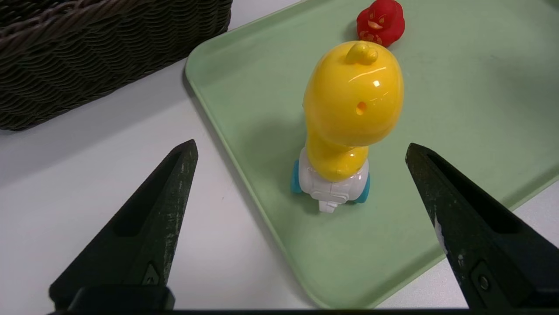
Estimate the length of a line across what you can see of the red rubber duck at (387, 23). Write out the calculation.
Real span ≈ 4.5 cm
Opposite edges: (357, 23), (404, 23)
Span in pixels = 404 - 357 = 47 px
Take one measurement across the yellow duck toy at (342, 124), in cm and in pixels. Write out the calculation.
Real span ≈ 4.2 cm
Opposite edges: (304, 109), (380, 139)
Span in pixels = sqrt((380 - 304)^2 + (139 - 109)^2) = 82 px
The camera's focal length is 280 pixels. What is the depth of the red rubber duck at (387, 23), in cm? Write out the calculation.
Distance from the camera = focal length * real span / span in pixels = 280 * 4.5 / 47 = 26.8 cm
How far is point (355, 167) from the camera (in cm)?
17.9
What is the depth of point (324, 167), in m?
0.180
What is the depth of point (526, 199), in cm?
21.0
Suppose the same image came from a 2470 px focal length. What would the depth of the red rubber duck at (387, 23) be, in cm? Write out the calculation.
Distance from the camera = focal length * real span / span in pixels = 2470 * 4.5 / 47 = 236.5 cm
